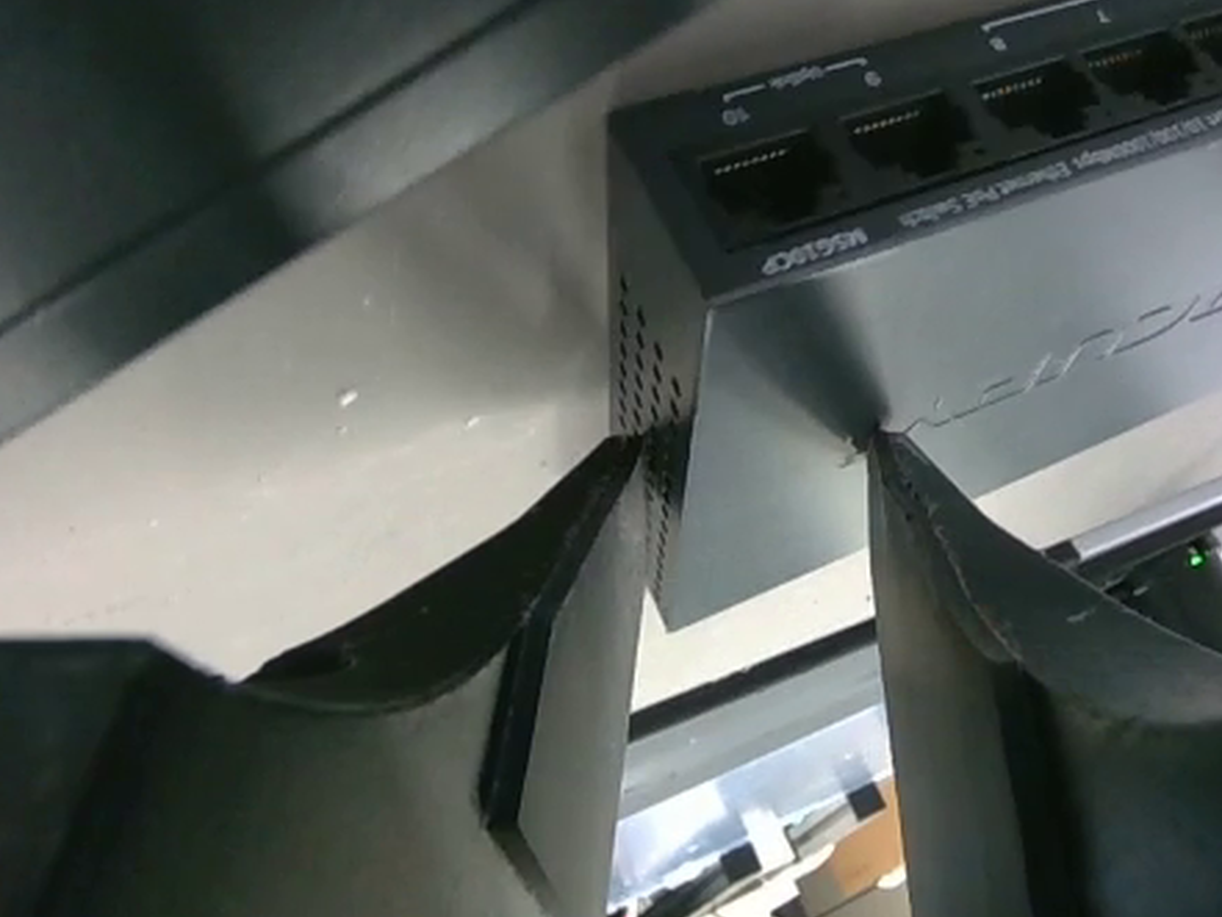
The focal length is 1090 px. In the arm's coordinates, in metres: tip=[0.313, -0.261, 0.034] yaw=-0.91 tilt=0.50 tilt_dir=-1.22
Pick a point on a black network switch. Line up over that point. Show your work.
Black network switch: pixel (996, 239)
Where the gripper would land: (755, 457)
Error right in the image ≈ 0.025 m
Error up in the image ≈ 0.042 m
Image right, in the arm's axes = (cos(yaw), sin(yaw)) = (cos(-0.91), sin(-0.91)) = (0.614, -0.790)
Image up, in the arm's axes = (-sin(yaw), cos(yaw)) = (0.790, 0.614)
Move = error right * image right + error up * image up = 0.025 * (0.614, -0.790) + 0.042 * (0.790, 0.614) = (0.049, 0.006) m
Goal = tip + move = (0.313, -0.261) + (0.049, 0.006) = (0.362, -0.255) m
Length of the move = sqrt(0.049^2 + 0.006^2) = 0.049 m
Lined up before the move (within 0.02 m)? 0.049 >= 0.02, so no
